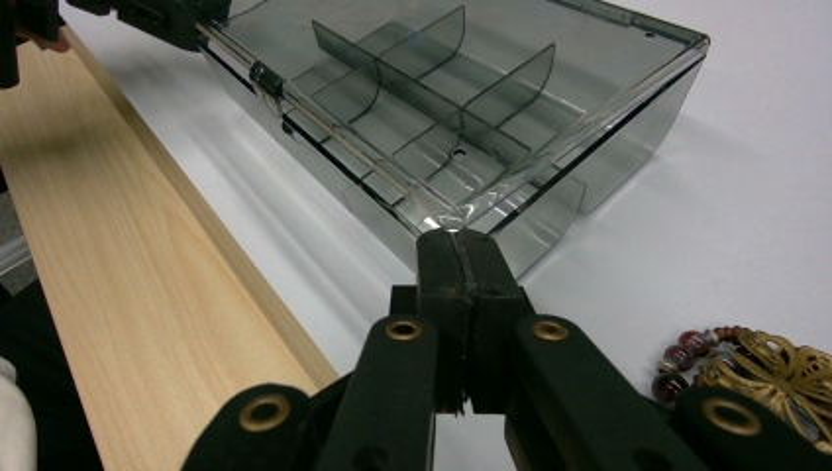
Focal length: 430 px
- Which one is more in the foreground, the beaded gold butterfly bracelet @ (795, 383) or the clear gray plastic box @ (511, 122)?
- The beaded gold butterfly bracelet.
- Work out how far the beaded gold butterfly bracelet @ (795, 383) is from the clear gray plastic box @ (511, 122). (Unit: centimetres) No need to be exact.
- About 14 centimetres.
